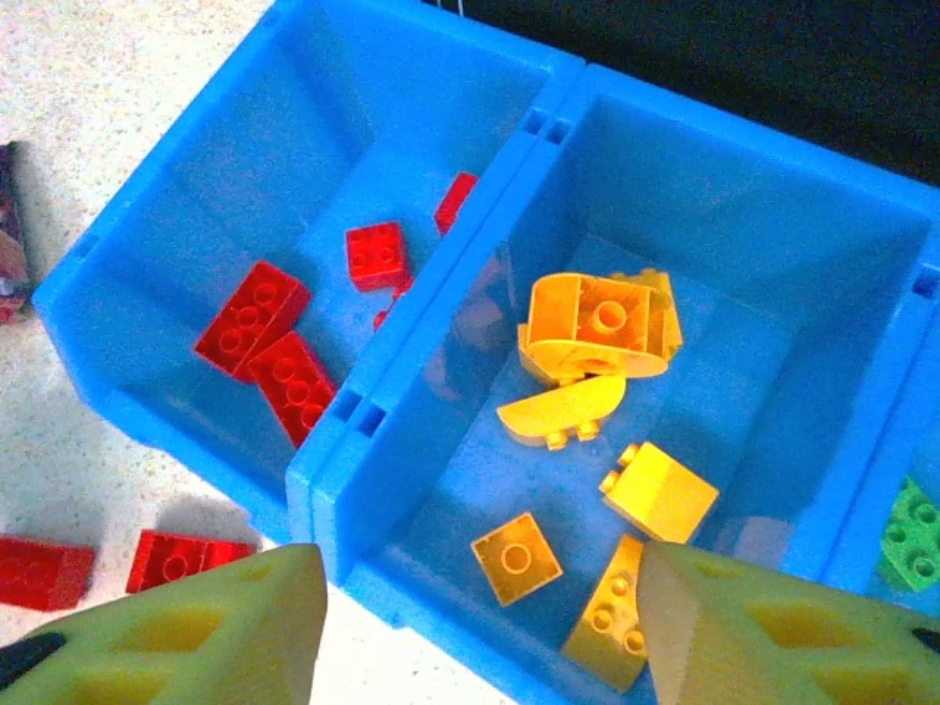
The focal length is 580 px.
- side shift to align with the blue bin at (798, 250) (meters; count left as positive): -0.136
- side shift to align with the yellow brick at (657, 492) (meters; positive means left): -0.081
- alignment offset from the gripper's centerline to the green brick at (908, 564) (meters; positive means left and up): -0.181, -0.111
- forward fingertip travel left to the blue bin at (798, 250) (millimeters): 170
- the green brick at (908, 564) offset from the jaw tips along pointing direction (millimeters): 109
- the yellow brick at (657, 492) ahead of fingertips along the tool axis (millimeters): 136
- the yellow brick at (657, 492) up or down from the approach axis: down
